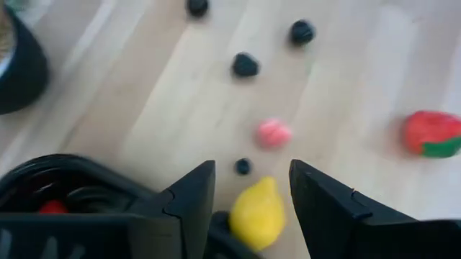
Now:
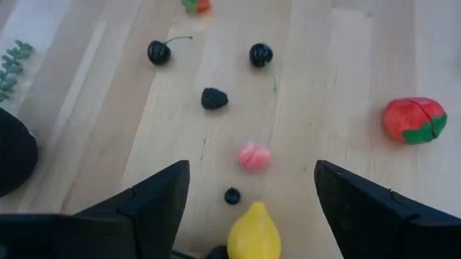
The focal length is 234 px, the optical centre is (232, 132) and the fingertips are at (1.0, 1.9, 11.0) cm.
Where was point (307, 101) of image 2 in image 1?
[336, 92]
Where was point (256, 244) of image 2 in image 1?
[261, 217]
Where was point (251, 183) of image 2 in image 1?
[265, 158]
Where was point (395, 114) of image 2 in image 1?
[418, 125]
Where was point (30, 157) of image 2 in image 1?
[42, 78]
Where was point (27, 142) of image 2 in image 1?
[40, 61]
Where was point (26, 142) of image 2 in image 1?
[39, 62]
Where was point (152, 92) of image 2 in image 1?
[181, 43]
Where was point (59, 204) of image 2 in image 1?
[64, 134]
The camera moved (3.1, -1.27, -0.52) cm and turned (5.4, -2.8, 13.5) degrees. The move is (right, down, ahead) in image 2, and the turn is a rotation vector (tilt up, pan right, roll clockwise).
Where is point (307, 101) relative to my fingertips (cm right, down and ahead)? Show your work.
Match in image 1: (336, 92)
Lens distortion: small
Without the rotation = (336, 92) rotated by (-5.4, 2.8, -13.5) degrees = (338, 89)
Shift in x = 338 - 307 = 31 px
Pixels from centre = 338 - 232 = 106 px
Depth = (focal length * move right - pixels from centre * move ahead) / shift = (234 * 3.1 - 106 * (-0.52)) / 31 = (725.4 - (-55.12)) / 31 = 780.52 / 31 = 25.2 cm
Right of the camera = (x - centre x) * depth / focal length = (307 - 232) * 25.2 / 234 = 8.1 cm
Down from the camera = (y - centre y) * depth / focal length = (101 - 132) * 25.2 / 234 = -3.3 cm
From the fingertips = (right, down, depth) - fingertips = (8.1, -3.3, 25.2) - (1.0, 1.9, 11.0) = (7.1, -5.2, 14.2) cm
Would the fingertips close on that exact spot? no
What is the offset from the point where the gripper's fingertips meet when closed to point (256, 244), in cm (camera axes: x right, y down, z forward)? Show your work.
Match in image 1: (261, 217)
Lens distortion: small
Without the rotation = (261, 217) rotated by (-5.4, 2.8, -13.5) degrees = (297, 233)
Shift in x = 297 - 256 = 41 px
Pixels from centre = 297 - 232 = 65 px
Depth = (focal length * move right - pixels from centre * move ahead) / shift = (234 * 3.1 - 65 * (-0.52)) / 41 = (725.4 - (-33.8)) / 41 = 759.2 / 41 = 18.5 cm
Right of the camera = (x - centre x) * depth / focal length = (256 - 232) * 18.5 / 234 = 1.9 cm
Down from the camera = (y - centre y) * depth / focal length = (244 - 132) * 18.5 / 234 = 8.9 cm
From the fingertips = (right, down, depth) - fingertips = (1.9, 8.9, 18.5) - (1.0, 1.9, 11.0) = (0.9, 7.0, 7.5) cm
Would the fingertips close on that exact spot? no
